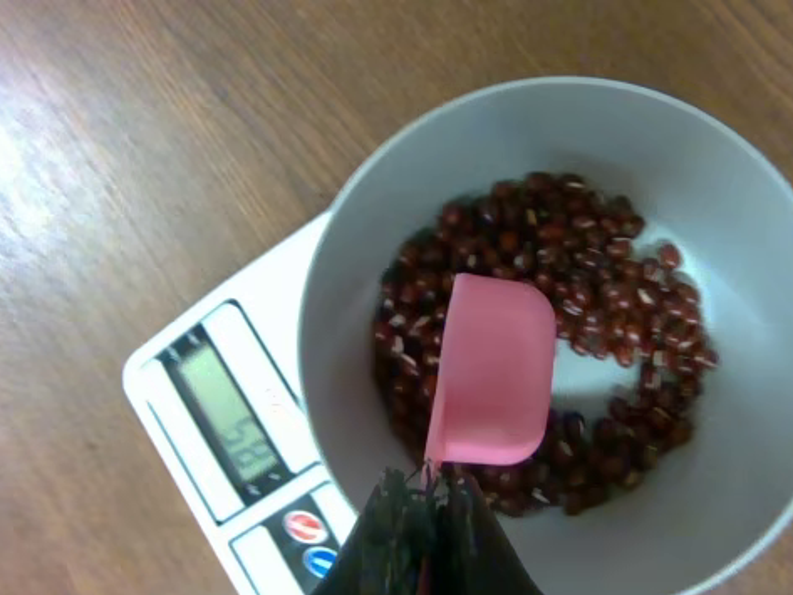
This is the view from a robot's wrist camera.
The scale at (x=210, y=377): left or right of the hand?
Left.
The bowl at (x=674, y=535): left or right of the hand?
Right.
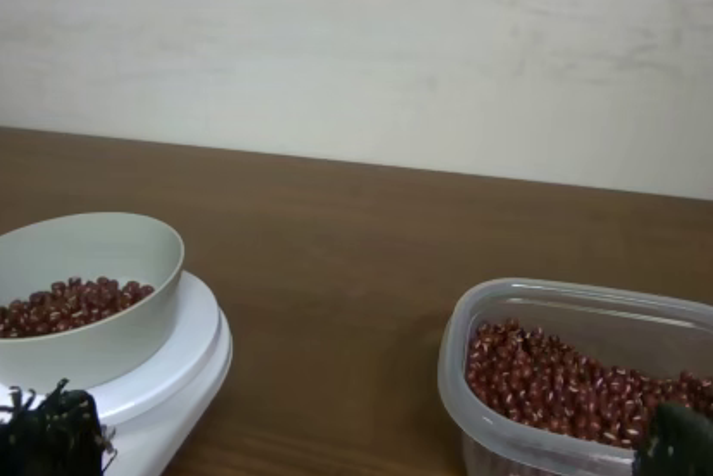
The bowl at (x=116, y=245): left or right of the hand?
Left.
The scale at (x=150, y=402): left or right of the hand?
Left.
